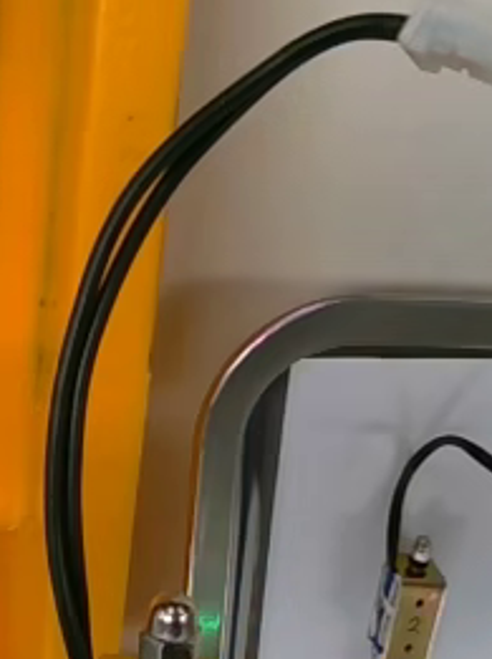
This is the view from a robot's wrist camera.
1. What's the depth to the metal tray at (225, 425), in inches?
Somewhere near 9.5 inches.
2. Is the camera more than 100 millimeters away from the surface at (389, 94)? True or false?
true
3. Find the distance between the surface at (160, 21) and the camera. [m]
Roughly 0.172 meters from the viewpoint.
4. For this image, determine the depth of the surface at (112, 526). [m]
Approximately 0.201 meters.
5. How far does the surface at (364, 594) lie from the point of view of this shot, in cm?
29.4 centimeters, roughly.
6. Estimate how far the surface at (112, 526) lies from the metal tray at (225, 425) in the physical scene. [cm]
Roughly 5.0 centimeters.
